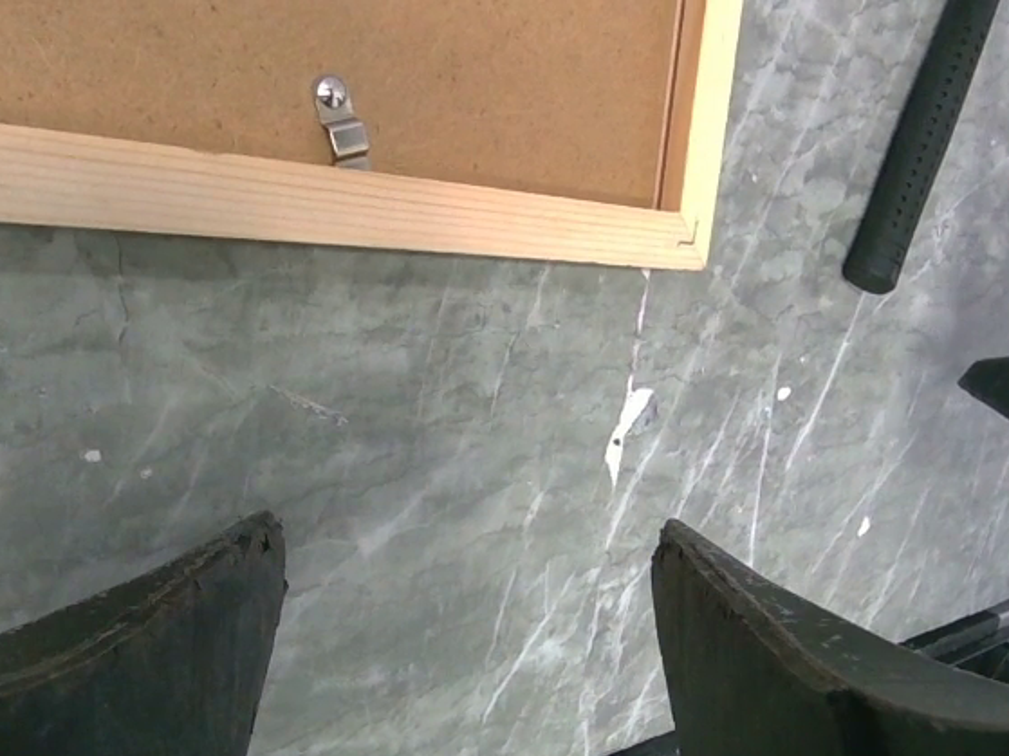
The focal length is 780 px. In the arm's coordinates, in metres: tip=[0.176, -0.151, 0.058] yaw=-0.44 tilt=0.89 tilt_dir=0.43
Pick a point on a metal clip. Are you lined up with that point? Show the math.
Metal clip: at (342, 118)
Where the gripper would land, going straight down: (342, 468)
Error right in the image ~ -0.004 m
Error up in the image ~ 0.077 m
Image right, in the arm's axes = (cos(yaw), sin(yaw)) = (cos(-0.44), sin(-0.44)) = (0.905, -0.426)
Image up, in the arm's axes = (-sin(yaw), cos(yaw)) = (0.426, 0.905)
Move = error right * image right + error up * image up = -0.004 * (0.905, -0.426) + 0.077 * (0.426, 0.905) = (0.029, 0.071) m
Goal = tip + move = (0.176, -0.151) + (0.029, 0.071) = (0.205, -0.080) m
Distance to move = sqrt(0.029**2 + 0.071**2) = 0.077 m
Lined up (within 0.02 m)? 0.077 >= 0.02, so no
